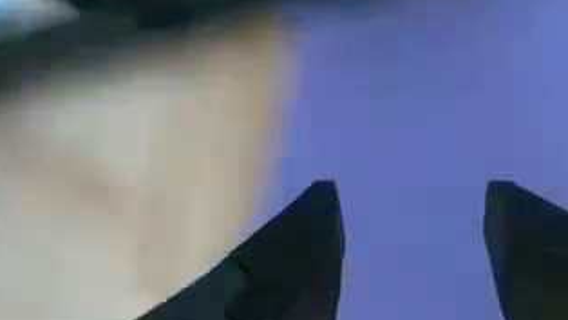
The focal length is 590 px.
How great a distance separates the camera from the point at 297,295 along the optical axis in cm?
6.6

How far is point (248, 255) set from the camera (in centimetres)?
7.5

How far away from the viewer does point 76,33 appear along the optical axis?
20.33 inches

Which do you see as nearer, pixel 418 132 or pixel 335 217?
pixel 335 217

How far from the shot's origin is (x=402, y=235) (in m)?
0.30

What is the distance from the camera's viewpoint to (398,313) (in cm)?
27.5

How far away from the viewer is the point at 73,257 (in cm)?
38.8

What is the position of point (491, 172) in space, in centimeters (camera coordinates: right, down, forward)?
(10.7, 0.7, 29.3)

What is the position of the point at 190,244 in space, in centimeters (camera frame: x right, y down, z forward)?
(-5.2, 4.8, 35.3)

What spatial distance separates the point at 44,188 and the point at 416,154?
10.54 inches

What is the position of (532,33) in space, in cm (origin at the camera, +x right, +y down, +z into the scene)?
(15.0, -7.6, 33.0)

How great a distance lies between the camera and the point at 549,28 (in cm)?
32.7

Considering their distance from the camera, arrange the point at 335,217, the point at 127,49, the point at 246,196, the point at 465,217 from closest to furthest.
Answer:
1. the point at 335,217
2. the point at 465,217
3. the point at 246,196
4. the point at 127,49

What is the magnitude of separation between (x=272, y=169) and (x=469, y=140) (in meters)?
0.12

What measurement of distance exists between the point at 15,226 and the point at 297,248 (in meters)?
0.40

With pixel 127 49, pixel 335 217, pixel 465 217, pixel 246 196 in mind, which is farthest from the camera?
pixel 127 49

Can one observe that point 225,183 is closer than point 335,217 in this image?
No

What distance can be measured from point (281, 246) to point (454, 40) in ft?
1.01

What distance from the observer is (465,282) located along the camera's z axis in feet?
0.88

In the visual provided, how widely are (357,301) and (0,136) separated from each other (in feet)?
1.13

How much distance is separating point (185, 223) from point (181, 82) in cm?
12.6

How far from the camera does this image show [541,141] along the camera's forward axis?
289mm

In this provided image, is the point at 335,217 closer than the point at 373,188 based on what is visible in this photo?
Yes
